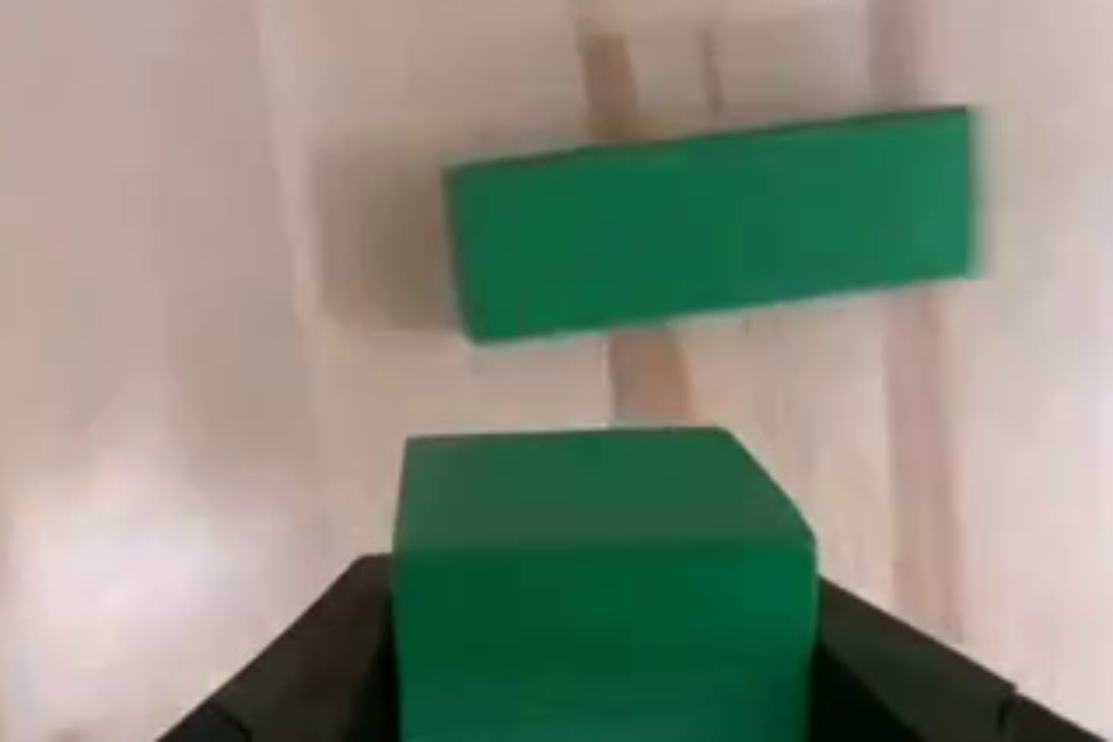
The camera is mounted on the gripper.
1. For the green bar near (x=708, y=222) and the green cube near (x=603, y=565) to be equally far from the camera by moving only the green cube near (x=603, y=565), should the green cube near (x=603, y=565) go away from the camera or toward the camera?
A: away from the camera
B: toward the camera
A
2. Once the picture is rotated 180 degrees, which would have the smaller top-origin y pixel value, the green bar near (x=708, y=222) or the green cube near (x=603, y=565)?
A: the green bar
B: the green cube
B
